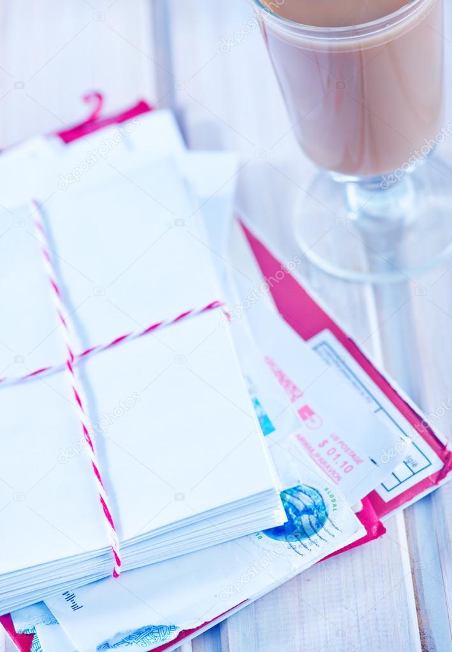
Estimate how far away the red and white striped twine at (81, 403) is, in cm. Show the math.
Edges: (33, 200), (118, 576)
Physical span: about 14.5 cm
Apparent span = sqrt((118 - 33)^2 + (576 - 200)^2) = 385 px
Focal length: about 1640 px
Depth = focal length * physical span / apparent span = 1640 * 14.5 / 385 = 61.8 cm
